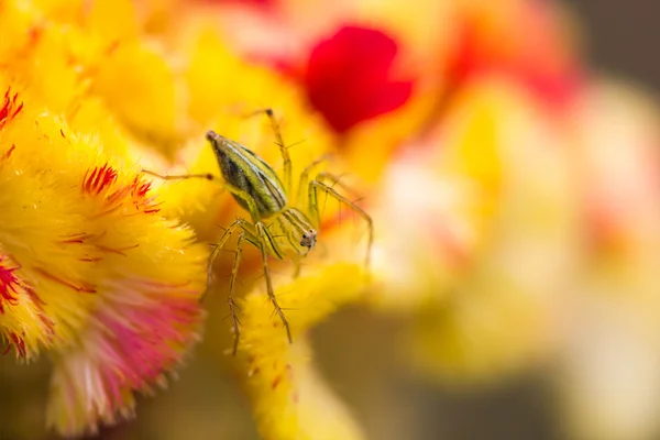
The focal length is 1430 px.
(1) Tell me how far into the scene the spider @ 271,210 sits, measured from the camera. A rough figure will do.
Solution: 11 cm
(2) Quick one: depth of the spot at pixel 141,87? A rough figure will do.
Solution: 11 cm
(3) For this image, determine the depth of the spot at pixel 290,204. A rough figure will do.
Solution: 11 cm
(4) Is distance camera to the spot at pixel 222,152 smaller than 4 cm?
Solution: nope
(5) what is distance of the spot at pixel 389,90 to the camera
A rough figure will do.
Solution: 12 cm
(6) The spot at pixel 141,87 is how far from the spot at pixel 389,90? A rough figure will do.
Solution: 2 cm
